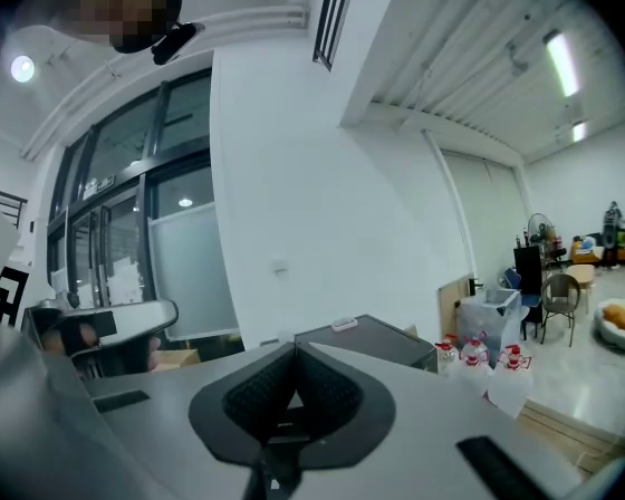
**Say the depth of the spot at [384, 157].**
142.7 centimeters

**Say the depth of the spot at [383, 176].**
139.2 centimeters

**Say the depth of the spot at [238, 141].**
120.1 centimeters

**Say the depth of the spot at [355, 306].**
120.3 centimeters

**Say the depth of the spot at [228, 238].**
109.7 centimeters

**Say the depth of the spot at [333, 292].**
118.6 centimeters

